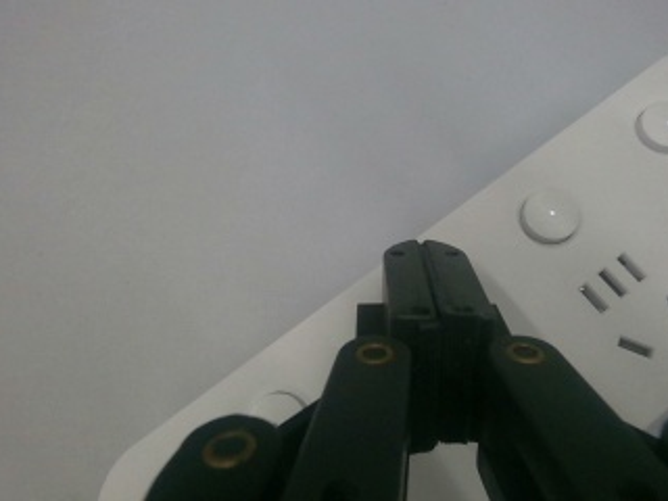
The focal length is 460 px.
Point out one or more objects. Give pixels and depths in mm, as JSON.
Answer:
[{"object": "round button", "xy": [552, 216], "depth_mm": 111}, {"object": "socket", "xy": [631, 303], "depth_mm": 103}]

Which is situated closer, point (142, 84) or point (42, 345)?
point (42, 345)

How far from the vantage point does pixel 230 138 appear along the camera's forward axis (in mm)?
168

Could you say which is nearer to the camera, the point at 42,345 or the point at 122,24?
the point at 42,345

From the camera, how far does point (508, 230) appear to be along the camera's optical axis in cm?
11.3

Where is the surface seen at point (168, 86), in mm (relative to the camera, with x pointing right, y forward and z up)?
(-63, 178, 63)

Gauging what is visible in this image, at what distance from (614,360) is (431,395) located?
58 mm

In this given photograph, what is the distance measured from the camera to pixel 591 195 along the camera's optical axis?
0.369 feet

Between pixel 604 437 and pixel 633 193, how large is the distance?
8.7 cm

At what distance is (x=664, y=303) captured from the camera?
10.2cm

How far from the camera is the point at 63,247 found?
0.532 ft

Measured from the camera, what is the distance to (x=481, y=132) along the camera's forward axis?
0.514 ft

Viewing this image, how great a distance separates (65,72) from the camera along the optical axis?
0.612ft

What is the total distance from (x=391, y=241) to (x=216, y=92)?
0.089 meters

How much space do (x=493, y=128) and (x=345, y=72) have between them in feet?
0.194

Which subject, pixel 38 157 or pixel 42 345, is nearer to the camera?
pixel 42 345

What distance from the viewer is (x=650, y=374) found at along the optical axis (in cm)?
9.8

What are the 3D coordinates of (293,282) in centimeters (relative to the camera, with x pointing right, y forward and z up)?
(-1.3, 14.8, -1.0)
